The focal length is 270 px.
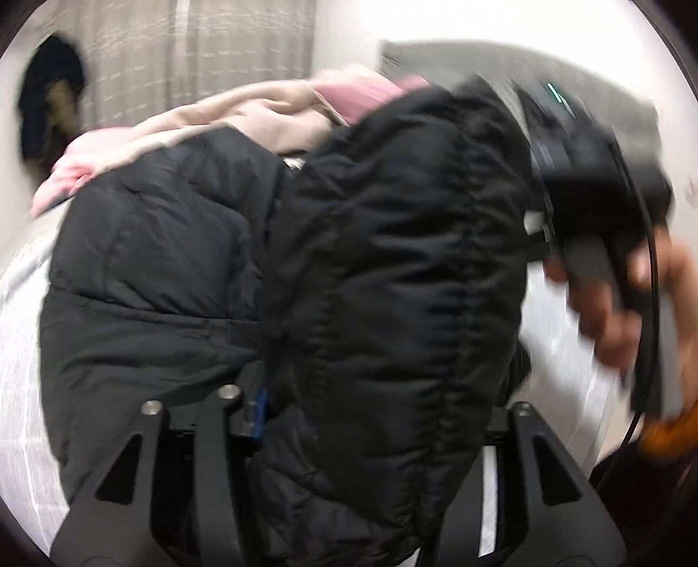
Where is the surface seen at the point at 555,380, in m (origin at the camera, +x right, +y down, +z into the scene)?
(0.182, 0.083, 0.166)

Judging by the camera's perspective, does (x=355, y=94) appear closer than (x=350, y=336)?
No

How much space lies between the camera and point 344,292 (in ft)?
0.212

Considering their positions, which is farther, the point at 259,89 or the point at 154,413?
the point at 259,89

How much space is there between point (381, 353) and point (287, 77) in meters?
2.704

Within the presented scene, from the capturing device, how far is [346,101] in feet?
2.386

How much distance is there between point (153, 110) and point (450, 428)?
2395 millimetres

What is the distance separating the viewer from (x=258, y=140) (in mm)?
645

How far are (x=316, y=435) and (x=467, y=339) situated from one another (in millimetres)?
47

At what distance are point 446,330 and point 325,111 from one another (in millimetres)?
921

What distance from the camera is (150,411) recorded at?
6.3 centimetres

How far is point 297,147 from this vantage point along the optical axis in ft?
2.255

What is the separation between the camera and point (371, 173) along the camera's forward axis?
0.061 m

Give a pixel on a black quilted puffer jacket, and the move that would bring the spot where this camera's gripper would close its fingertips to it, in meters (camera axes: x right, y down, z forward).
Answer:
(392, 271), offset (0.011, -0.038, -0.071)

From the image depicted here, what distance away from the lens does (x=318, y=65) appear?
197.3 cm

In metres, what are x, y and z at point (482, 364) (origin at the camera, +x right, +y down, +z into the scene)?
(0.034, 0.019, 0.057)

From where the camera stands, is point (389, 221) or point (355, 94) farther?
point (355, 94)

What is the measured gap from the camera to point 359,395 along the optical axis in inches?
2.36
